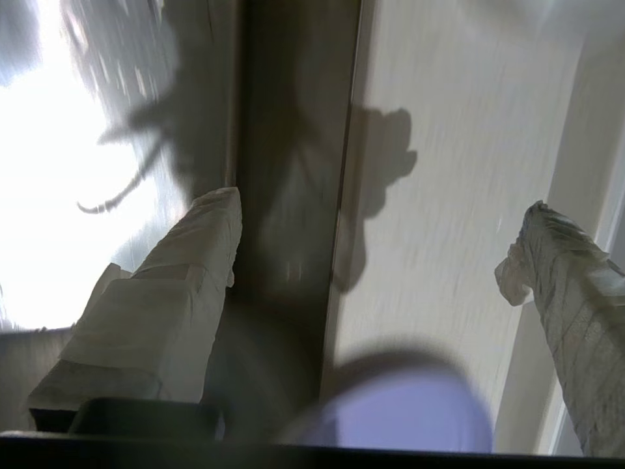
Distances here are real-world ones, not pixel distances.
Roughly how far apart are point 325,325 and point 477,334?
126mm

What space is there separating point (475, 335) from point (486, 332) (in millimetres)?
11

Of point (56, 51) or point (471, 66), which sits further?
point (56, 51)

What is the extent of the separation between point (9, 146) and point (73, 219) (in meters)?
0.070

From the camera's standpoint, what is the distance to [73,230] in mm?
369

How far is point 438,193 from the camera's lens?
25.4 centimetres

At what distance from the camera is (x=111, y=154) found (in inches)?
14.39

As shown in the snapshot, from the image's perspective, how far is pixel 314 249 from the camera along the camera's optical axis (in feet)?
0.866

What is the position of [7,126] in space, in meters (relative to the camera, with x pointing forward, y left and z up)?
(0.331, 0.230, 0.081)

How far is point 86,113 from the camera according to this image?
35.0cm

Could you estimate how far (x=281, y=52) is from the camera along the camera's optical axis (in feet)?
0.980

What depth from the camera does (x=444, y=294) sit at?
27.9cm

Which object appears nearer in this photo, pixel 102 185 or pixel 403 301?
pixel 403 301

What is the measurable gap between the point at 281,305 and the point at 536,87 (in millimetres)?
235

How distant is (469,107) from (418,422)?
0.214 metres

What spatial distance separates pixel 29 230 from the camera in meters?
0.356

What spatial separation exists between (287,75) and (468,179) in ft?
0.465

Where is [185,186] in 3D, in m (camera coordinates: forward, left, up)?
(0.396, 0.116, 0.044)

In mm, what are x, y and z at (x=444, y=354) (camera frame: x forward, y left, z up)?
(294, -95, -87)

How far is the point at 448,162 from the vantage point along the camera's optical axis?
0.251 metres

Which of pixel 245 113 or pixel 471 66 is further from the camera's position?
pixel 245 113
